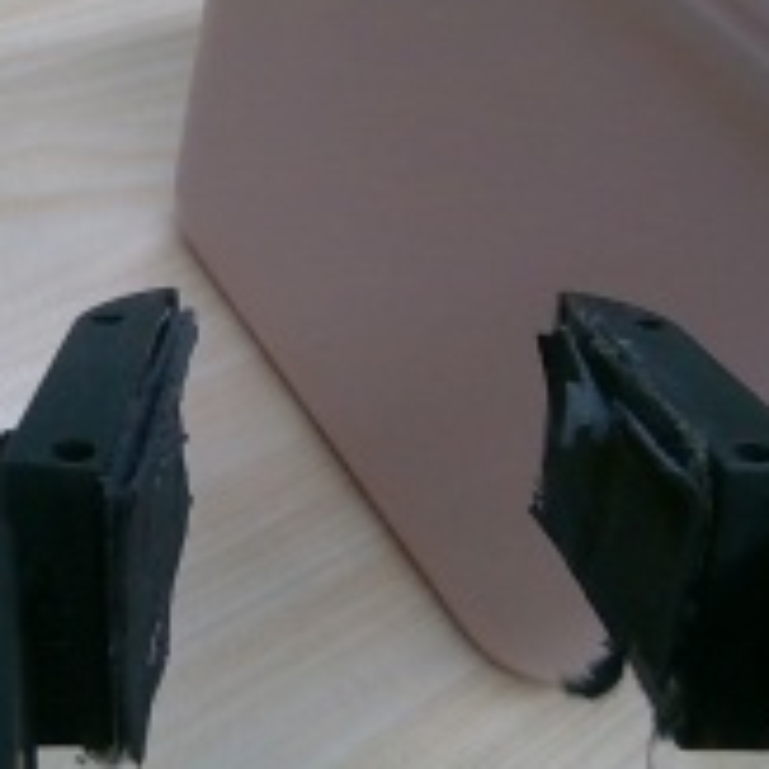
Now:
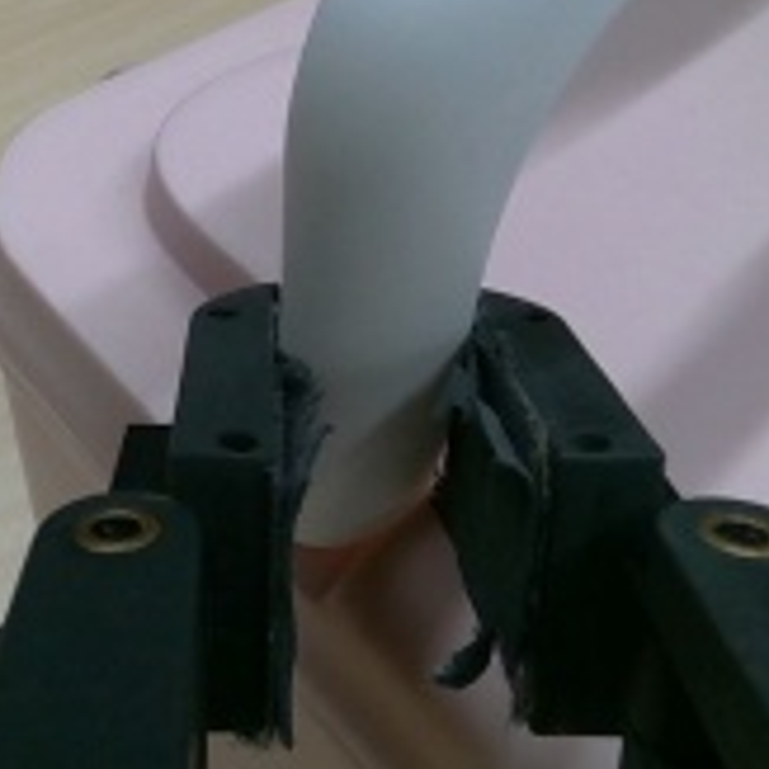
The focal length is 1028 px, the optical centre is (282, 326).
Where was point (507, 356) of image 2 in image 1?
on the gripper
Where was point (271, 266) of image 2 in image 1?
out of view
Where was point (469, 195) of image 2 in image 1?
out of view
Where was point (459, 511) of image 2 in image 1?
on the gripper
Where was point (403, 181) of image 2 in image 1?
out of view
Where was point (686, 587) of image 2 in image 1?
on the gripper
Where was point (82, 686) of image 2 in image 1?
on the gripper
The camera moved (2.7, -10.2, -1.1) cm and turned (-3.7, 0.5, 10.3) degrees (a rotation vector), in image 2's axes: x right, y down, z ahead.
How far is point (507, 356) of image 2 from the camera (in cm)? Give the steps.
Same point in image 1: it moves with the camera, so can't triangulate
Depth by eye ≈ 9.1 cm
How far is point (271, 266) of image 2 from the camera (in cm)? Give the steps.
Same point in image 1: out of view, so can't triangulate
Depth by eye ≈ 12.6 cm
